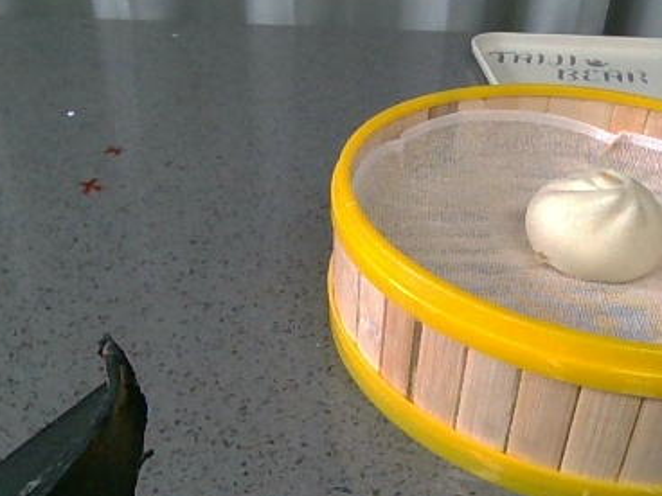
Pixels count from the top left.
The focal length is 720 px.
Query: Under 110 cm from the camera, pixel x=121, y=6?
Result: Yes.
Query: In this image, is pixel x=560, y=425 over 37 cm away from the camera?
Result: No.
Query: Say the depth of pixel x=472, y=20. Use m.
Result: 0.698
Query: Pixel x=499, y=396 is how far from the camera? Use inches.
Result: 8.6
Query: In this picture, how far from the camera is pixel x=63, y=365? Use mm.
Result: 286
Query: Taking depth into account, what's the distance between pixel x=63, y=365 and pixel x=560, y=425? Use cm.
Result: 18.8
